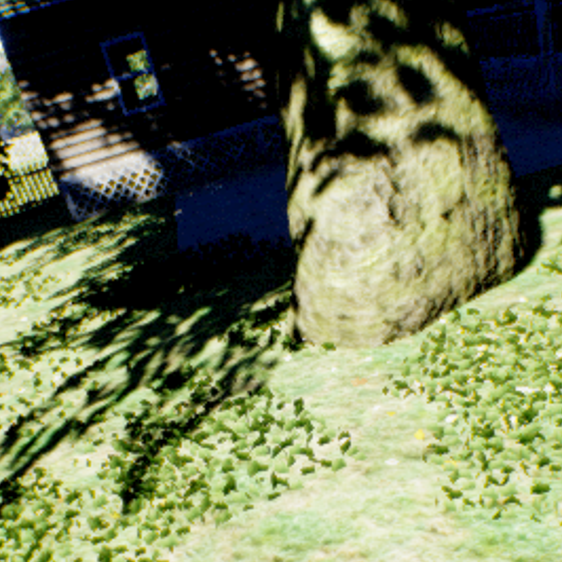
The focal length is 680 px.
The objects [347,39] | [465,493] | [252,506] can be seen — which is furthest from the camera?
[347,39]

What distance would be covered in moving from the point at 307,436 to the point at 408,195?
250 cm

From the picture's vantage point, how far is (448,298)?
6.36 metres

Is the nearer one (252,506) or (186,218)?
(252,506)

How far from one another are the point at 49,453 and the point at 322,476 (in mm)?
2720

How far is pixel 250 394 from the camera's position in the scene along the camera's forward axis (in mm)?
5840

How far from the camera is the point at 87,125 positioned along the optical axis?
17.4 m

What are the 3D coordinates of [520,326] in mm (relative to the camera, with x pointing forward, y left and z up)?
(5702, -2009, -414)

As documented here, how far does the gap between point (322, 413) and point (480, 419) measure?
4.20 feet

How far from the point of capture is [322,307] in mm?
6286

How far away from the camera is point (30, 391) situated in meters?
7.34

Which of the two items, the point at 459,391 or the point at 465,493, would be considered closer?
the point at 465,493

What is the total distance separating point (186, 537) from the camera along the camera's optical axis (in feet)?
13.5

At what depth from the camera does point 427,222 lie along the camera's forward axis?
20.8ft

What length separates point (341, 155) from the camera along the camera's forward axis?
6281 mm

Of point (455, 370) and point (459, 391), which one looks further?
point (455, 370)

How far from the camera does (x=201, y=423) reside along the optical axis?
18.3 feet

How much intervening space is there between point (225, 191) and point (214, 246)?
16.7ft

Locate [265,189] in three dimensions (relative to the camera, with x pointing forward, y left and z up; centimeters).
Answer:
(1507, 34, 179)

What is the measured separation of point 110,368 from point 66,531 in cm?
301

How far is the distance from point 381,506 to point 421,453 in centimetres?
58

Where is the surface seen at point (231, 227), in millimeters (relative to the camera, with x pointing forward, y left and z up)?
(12460, 883, 837)

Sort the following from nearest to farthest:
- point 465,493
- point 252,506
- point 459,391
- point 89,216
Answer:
point 465,493 < point 252,506 < point 459,391 < point 89,216
